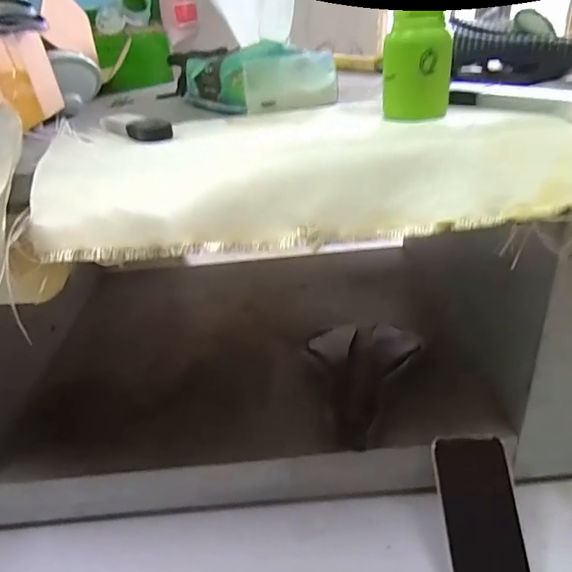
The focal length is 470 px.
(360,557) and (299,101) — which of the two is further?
(360,557)

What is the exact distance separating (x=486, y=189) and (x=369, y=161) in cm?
7.9

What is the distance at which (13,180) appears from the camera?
1.065ft

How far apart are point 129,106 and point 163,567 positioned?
540 mm

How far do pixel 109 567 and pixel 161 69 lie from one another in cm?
70.8

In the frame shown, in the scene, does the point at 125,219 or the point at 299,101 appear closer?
the point at 125,219

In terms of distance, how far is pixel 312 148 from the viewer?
0.333 metres

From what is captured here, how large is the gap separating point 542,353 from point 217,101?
0.402m

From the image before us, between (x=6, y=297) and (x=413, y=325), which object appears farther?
(x=413, y=325)

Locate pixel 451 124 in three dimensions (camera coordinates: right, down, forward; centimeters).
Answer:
(11.9, -11.6, 34.0)

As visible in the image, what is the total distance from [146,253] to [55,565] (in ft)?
1.381

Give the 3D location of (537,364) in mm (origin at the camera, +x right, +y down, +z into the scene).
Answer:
(249, 78, 469)

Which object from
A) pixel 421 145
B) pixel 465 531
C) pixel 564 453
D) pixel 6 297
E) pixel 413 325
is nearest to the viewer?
pixel 6 297

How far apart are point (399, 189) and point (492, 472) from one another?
336 millimetres

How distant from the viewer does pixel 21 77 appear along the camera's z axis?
0.429 meters

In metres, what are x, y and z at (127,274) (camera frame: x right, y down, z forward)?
(-0.301, -0.021, 0.901)

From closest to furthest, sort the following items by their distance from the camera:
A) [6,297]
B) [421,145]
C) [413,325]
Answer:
[6,297]
[421,145]
[413,325]

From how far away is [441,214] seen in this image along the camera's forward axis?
31.2 centimetres

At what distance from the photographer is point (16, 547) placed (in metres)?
0.539

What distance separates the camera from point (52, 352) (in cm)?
70.6

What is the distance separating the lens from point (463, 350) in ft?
2.037

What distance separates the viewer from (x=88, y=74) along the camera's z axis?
0.548 meters

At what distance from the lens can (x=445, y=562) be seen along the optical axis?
482 millimetres
